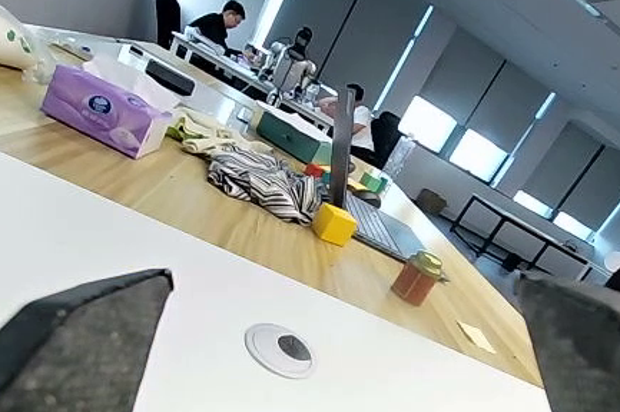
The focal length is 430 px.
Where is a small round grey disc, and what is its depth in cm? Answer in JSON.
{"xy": [272, 344], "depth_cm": 34.3}
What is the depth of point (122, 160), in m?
0.541
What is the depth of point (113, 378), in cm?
7.0
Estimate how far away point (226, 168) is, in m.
0.669
